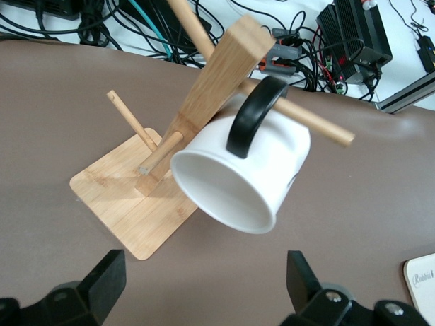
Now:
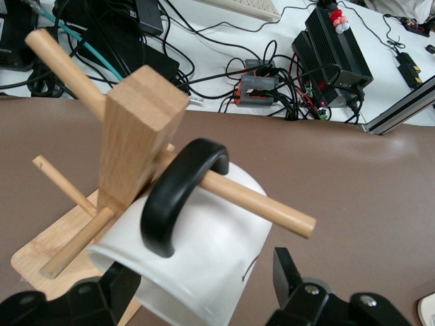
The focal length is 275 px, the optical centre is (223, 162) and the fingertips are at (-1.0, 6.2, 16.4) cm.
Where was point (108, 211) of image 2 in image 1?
[179, 134]
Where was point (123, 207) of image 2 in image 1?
[195, 130]
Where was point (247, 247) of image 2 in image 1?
[292, 164]
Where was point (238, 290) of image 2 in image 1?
[283, 192]
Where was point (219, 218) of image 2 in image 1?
[277, 137]
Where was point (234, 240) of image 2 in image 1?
[286, 153]
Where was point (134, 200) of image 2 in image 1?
[208, 123]
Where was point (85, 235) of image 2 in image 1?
[164, 150]
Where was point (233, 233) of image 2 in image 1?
[285, 148]
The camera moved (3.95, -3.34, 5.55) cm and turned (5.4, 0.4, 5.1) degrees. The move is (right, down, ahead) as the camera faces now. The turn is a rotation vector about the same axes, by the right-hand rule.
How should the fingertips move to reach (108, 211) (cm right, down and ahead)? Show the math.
Same point in image 1: (179, 134)
Lens distortion: small
With the camera's turn undone = (179, 134) rotated by (-5.4, -0.4, -5.1) degrees = (176, 164)
Shift in x = 176 - 108 = 68 px
Pixels from centre = 176 - 223 = -47 px
Depth = (focal length * move right - pixels from centre * move ahead) / shift = (275 * 3.95 - (-47) * 5.55) / 68 = (1086.25 - (-260.85)) / 68 = 1347.1 / 68 = 19.8 cm
Right of the camera = (x - centre x) * depth / focal length = (108 - 223) * 19.8 / 275 = -8.3 cm
Down from the camera = (y - centre y) * depth / focal length = (211 - 162) * 19.8 / 275 = 3.5 cm
From the fingertips = (right, down, depth) - fingertips = (-8.3, 3.5, 19.8) - (-1.0, 6.2, 16.4) = (-7.3, -2.7, 3.4) cm
Between the fingers? no
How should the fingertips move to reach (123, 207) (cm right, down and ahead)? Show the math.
Same point in image 1: (195, 130)
Lens distortion: small
With the camera's turn undone = (195, 130) rotated by (-5.4, -0.4, -5.1) degrees = (192, 159)
Shift in x = 192 - 123 = 69 px
Pixels from centre = 192 - 223 = -31 px
Depth = (focal length * move right - pixels from centre * move ahead) / shift = (275 * 3.95 - (-31) * 5.55) / 69 = (1086.25 - (-172.05)) / 69 = 1258.3 / 69 = 18.2 cm
Right of the camera = (x - centre x) * depth / focal length = (123 - 223) * 18.2 / 275 = -6.6 cm
Down from the camera = (y - centre y) * depth / focal length = (207 - 162) * 18.2 / 275 = 3.0 cm
From the fingertips = (right, down, depth) - fingertips = (-6.6, 3.0, 18.2) - (-1.0, 6.2, 16.4) = (-5.6, -3.2, 1.8) cm
Between the fingers? no
